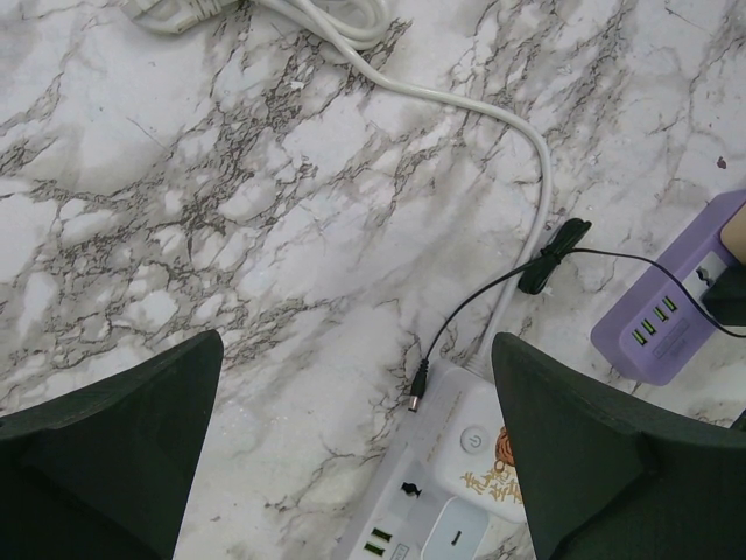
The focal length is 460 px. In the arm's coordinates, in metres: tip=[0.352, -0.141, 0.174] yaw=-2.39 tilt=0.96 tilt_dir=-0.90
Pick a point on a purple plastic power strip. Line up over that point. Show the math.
Purple plastic power strip: pixel (654, 361)
Going straight down, the gripper lands at: (341, 333)
Error right in the image: about 0.205 m
Error up in the image: about -0.019 m
Image right, in the arm's axes = (cos(yaw), sin(yaw)) = (cos(-2.39), sin(-2.39)) = (-0.731, -0.683)
Image up, in the arm's axes = (-sin(yaw), cos(yaw)) = (0.683, -0.731)
Move = error right * image right + error up * image up = 0.205 * (-0.731, -0.683) + (-0.019) * (0.683, -0.731) = (-0.163, -0.126) m
Goal = tip + move = (0.352, -0.141) + (-0.163, -0.126) = (0.189, -0.267) m
Length of the move = sqrt((-0.163)^2 + (-0.126)^2) = 0.206 m
Lined up already (within 0.02 m)? 0.206 >= 0.02, so no
